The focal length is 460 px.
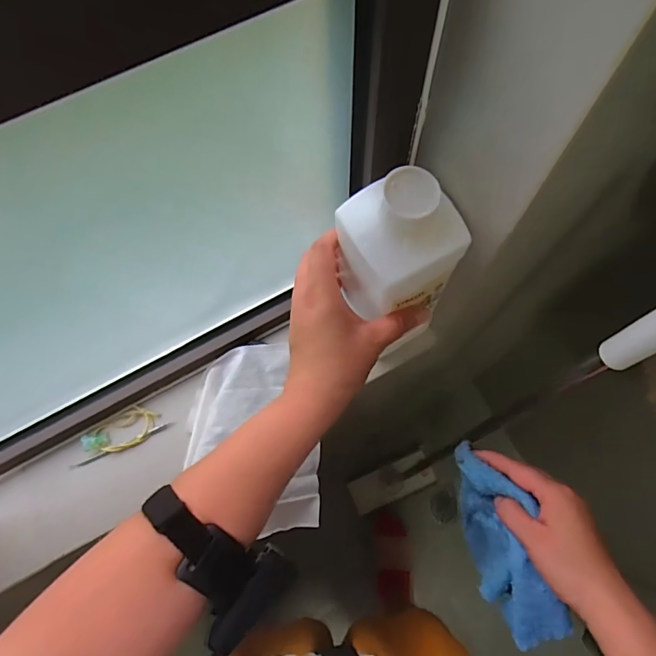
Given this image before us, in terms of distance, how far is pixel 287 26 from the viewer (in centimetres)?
40.3

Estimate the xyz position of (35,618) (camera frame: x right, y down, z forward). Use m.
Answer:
(-0.163, 0.162, 0.256)

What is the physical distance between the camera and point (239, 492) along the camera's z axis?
0.31 meters

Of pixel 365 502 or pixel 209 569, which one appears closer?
pixel 209 569

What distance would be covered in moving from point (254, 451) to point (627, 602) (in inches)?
11.77

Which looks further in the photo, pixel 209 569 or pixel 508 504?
pixel 508 504

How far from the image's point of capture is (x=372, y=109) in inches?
12.06

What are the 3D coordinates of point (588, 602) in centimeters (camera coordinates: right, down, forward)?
(19.8, 20.9, 34.9)

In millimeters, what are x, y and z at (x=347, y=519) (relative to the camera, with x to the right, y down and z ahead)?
(54, 537, 1281)

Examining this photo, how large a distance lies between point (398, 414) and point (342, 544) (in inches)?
15.30

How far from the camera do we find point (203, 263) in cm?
52.1

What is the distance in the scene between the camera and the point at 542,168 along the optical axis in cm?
24.7

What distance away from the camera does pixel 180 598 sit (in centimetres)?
27.7

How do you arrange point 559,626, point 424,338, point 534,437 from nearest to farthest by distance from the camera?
point 559,626 < point 424,338 < point 534,437

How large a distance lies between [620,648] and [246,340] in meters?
0.41

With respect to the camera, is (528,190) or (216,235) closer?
(528,190)

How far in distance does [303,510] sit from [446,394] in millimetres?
892

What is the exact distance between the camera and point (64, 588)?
0.26 m

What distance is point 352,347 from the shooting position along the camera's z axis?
35.6cm

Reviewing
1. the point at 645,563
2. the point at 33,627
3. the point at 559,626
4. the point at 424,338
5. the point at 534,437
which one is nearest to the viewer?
the point at 33,627

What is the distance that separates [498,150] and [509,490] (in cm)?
30.0

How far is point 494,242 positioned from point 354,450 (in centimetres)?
106.9

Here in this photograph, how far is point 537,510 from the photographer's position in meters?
0.40
